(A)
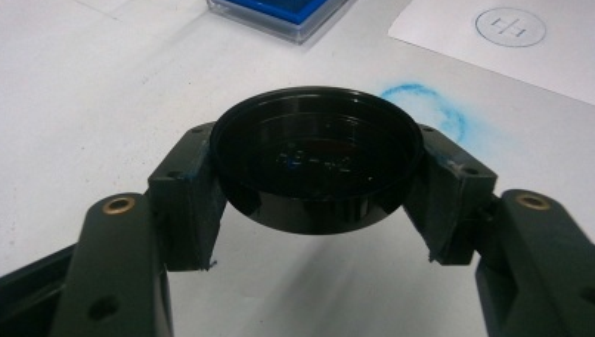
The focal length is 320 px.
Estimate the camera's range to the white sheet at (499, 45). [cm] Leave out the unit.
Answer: 19.1
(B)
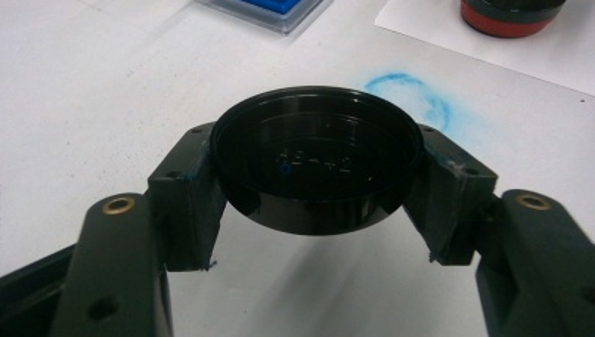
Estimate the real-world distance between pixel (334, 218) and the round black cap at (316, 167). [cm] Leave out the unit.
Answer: 2.9
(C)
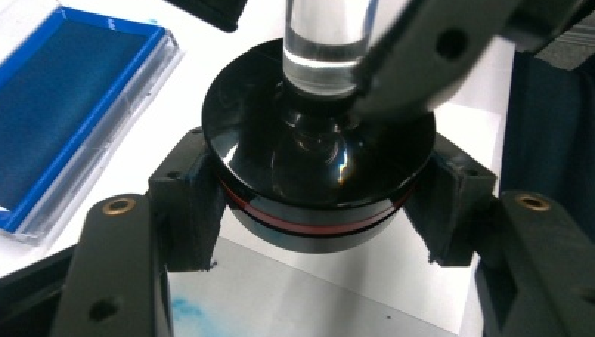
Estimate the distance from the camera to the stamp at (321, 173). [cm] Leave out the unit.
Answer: 6.7
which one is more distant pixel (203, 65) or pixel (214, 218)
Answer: pixel (203, 65)
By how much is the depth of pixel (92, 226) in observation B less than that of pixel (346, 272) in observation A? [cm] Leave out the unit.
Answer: 6.5
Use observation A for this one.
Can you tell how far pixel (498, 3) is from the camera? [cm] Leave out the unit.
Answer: 21.2
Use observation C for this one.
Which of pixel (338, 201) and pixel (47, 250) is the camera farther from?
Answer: pixel (47, 250)
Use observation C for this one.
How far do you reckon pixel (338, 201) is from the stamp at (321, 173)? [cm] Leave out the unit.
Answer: 0.7
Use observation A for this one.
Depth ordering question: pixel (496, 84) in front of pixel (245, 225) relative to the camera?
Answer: no
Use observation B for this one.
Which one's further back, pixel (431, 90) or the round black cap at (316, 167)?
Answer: pixel (431, 90)
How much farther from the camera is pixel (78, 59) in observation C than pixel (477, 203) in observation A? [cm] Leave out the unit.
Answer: 11.7
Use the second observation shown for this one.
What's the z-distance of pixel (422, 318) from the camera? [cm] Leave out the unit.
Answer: 11.7
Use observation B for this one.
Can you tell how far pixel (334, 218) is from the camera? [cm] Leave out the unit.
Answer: 7.3
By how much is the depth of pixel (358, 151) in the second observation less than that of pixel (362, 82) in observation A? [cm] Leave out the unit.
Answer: 8.2
